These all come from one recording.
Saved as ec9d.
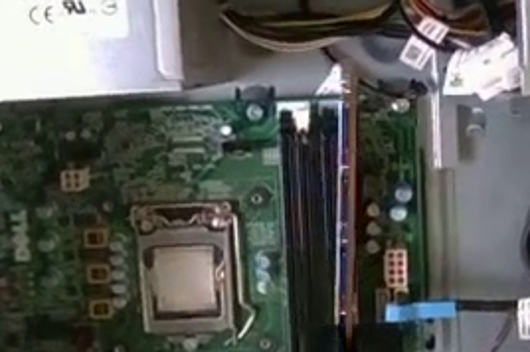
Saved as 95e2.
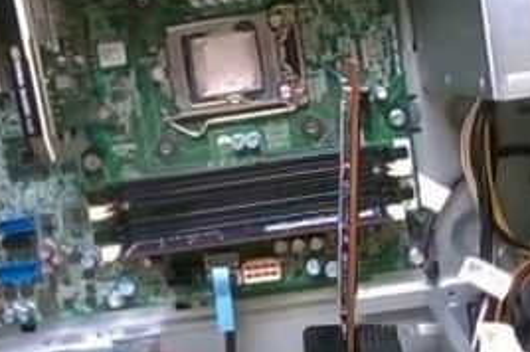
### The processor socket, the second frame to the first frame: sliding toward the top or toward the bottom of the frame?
Toward the bottom.

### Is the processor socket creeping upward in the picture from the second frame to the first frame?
No.

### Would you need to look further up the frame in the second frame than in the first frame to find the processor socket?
Yes.

